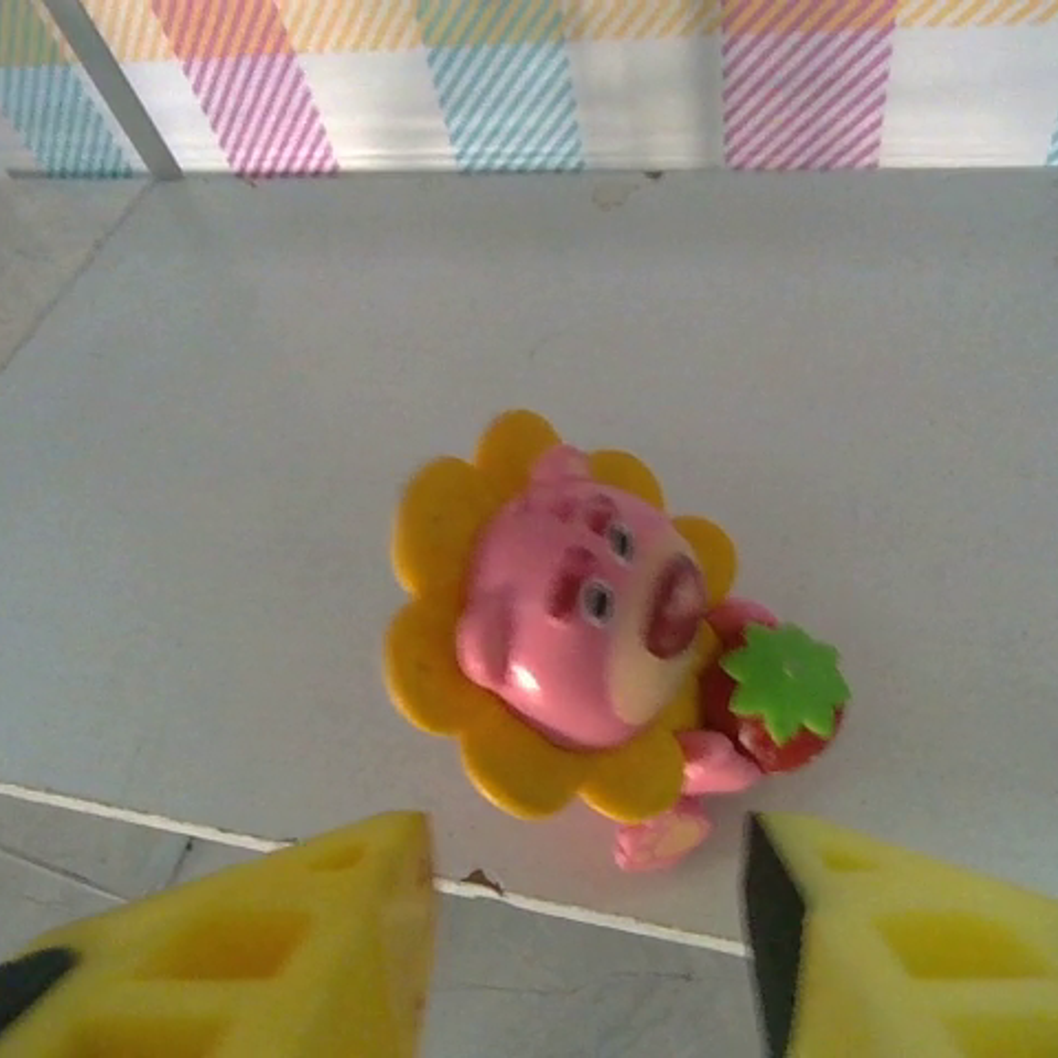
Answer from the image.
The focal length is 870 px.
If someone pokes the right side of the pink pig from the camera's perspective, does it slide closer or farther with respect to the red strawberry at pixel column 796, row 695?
farther
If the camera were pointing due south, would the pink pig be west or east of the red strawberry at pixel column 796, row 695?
east
